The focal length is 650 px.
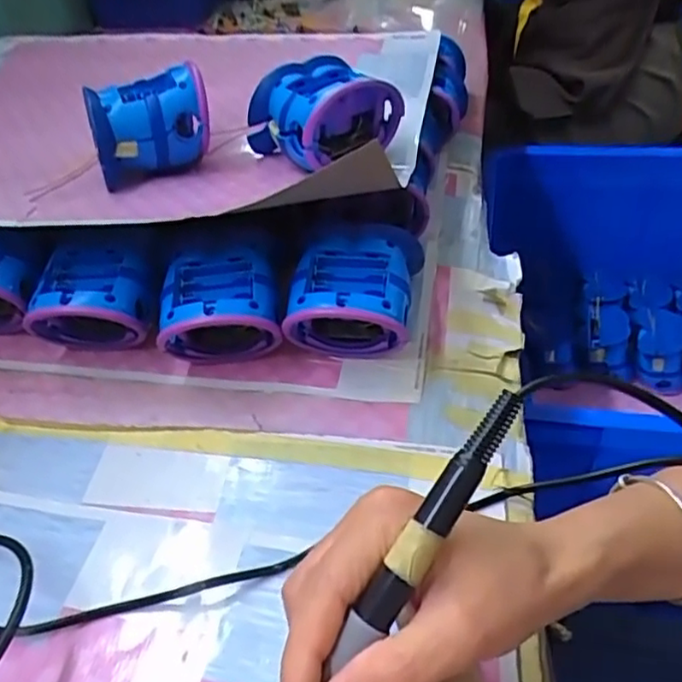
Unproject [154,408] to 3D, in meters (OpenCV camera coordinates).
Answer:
(-0.123, 0.045, 0.428)

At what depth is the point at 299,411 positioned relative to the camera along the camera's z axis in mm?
421

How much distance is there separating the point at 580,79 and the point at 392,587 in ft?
2.768

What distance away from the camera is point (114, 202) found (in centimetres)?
44.2

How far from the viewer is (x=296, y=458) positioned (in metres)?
0.391

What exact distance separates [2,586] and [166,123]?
0.304m

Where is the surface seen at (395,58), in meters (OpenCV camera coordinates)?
(0.052, -0.268, 0.614)

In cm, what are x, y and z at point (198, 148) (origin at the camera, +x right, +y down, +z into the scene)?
(-10.5, -14.2, 47.5)

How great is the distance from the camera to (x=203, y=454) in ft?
1.302

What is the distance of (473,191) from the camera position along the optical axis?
0.572 m

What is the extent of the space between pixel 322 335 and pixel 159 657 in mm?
217

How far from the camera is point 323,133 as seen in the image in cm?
45.5

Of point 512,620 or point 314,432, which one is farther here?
point 314,432

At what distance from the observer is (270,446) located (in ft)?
1.298

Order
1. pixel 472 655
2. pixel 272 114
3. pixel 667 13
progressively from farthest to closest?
pixel 667 13, pixel 272 114, pixel 472 655

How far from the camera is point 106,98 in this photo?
1.480 ft

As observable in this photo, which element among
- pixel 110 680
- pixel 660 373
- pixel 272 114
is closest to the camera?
pixel 110 680

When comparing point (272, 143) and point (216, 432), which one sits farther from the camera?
point (272, 143)

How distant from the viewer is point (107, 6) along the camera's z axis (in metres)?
0.930

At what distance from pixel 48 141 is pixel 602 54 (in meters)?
0.755

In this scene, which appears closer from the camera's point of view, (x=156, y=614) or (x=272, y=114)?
(x=156, y=614)

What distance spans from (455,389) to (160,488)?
0.196 m

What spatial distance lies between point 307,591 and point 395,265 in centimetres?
24.8
